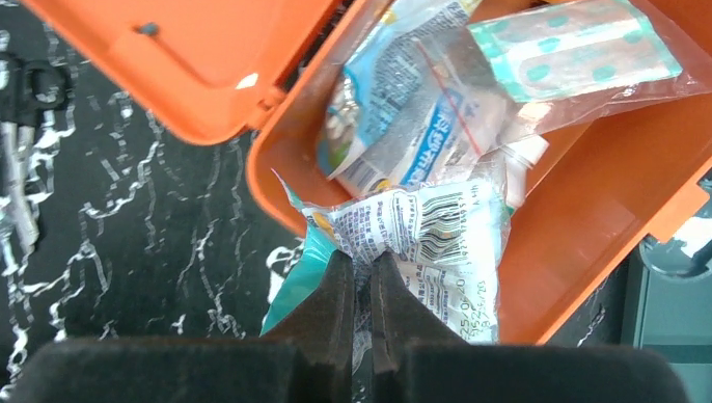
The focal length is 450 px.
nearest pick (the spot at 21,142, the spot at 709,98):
The spot at 709,98
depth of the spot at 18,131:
0.328 m
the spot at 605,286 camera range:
0.320 m
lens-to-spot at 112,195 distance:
0.335 m
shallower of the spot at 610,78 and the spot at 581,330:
The spot at 610,78
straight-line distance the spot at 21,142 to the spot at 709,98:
0.428 m
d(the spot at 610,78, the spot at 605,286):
0.165 m
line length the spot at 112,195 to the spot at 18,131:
0.079 m
